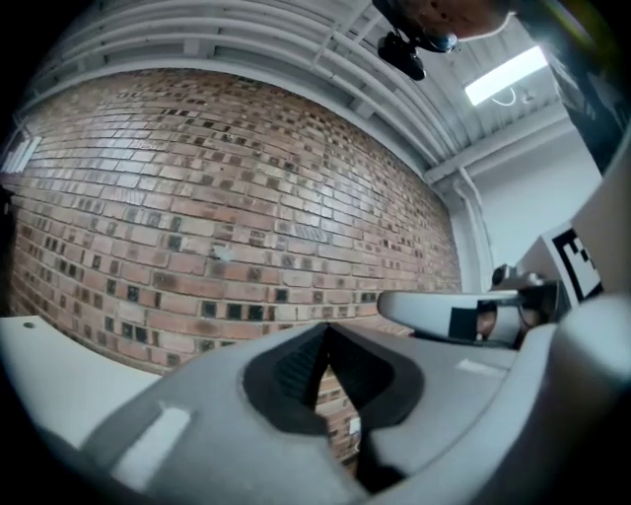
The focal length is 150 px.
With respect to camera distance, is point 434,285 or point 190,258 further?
point 434,285

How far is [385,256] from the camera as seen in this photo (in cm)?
74.8

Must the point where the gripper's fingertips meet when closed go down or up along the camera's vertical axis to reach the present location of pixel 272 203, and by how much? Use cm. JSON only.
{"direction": "up", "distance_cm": 22.4}

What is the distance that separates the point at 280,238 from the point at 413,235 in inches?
37.24

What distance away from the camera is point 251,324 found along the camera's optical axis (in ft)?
1.30

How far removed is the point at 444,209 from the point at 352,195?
182.3 centimetres

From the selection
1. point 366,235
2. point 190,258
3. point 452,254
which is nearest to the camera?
point 190,258

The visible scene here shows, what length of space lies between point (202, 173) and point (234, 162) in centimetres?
12.4

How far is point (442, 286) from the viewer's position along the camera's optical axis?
1.09m

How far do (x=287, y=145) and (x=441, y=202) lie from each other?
2.11m

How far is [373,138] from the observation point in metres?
1.05

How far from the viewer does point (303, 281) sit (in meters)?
0.51

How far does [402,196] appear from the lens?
1.02 metres

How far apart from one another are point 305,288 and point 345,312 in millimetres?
200

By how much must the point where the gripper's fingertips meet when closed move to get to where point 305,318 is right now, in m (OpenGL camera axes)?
(-0.055, -0.179, -0.371)

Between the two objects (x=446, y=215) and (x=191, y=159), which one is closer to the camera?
(x=191, y=159)

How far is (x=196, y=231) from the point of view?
37.4 centimetres

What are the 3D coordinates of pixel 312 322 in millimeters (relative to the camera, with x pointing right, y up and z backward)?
(-24, -252, -489)

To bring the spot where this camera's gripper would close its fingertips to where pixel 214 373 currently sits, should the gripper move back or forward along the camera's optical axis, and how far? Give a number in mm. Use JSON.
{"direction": "back", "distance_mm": 70}

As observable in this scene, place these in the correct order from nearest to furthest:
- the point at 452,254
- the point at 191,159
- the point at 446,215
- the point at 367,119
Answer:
the point at 191,159, the point at 367,119, the point at 452,254, the point at 446,215

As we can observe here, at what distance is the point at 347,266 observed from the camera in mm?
613

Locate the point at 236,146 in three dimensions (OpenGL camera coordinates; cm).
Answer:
(-33.4, 42.2, -48.2)

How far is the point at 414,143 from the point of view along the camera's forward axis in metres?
1.14

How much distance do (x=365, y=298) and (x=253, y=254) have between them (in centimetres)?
49.0

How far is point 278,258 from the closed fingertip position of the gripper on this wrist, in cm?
40.0

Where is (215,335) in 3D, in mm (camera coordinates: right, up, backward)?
(-296, -246, -340)

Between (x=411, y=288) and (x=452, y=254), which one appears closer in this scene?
(x=411, y=288)
